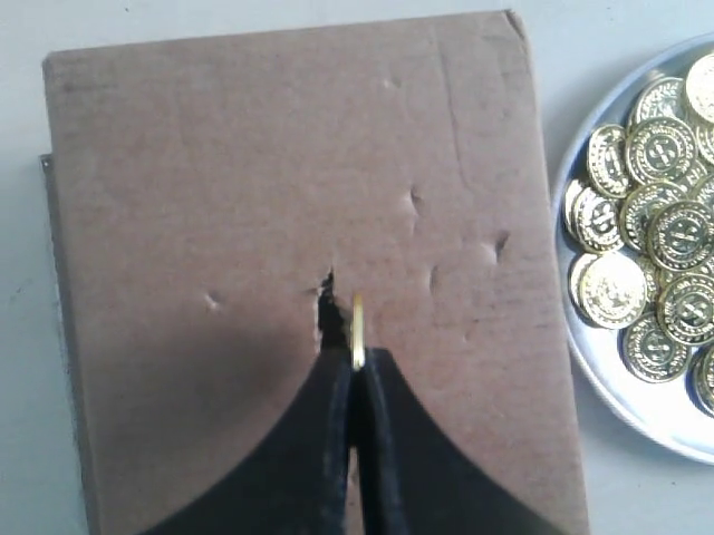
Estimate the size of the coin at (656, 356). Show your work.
Real size ≈ 3.3 cm
Edges: (628, 328), (676, 376)
Apparent size = √((676 - 628)² + (376 - 328)²) = 68 px
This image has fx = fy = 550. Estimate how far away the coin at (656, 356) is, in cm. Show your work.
Depth = focal length × real size / apparent size = 550 × 3.3 / 68 = 26.7 cm
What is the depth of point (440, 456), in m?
0.076
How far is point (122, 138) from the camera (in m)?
0.148
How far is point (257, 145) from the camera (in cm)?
15.0
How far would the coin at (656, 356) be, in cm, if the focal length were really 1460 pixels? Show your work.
Depth = focal length × real size / apparent size = 1460 × 3.3 / 68 = 70.9 cm
